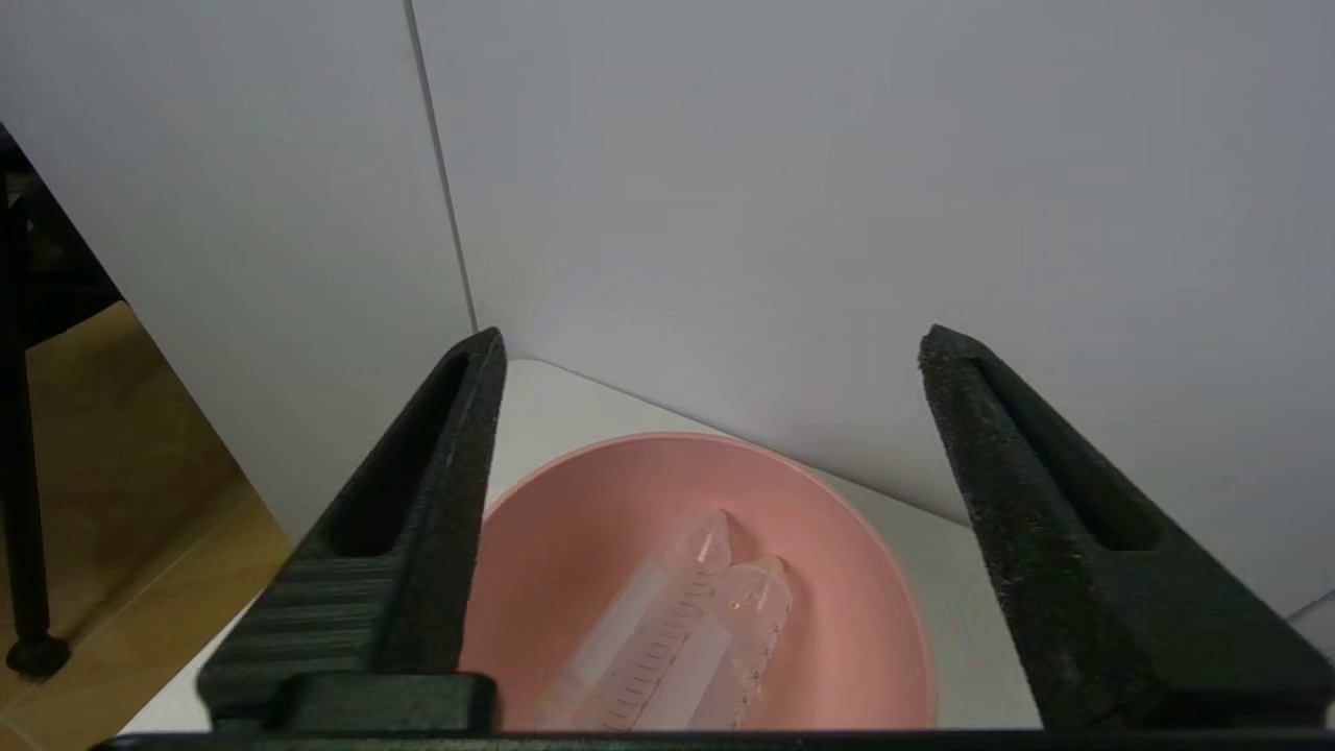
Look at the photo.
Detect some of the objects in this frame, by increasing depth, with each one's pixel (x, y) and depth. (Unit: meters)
- pink bowl: [852, 651], 0.232 m
- clear plastic centrifuge tube: [609, 680], 0.249 m
- clear plastic centrifuge tube: [717, 675], 0.256 m

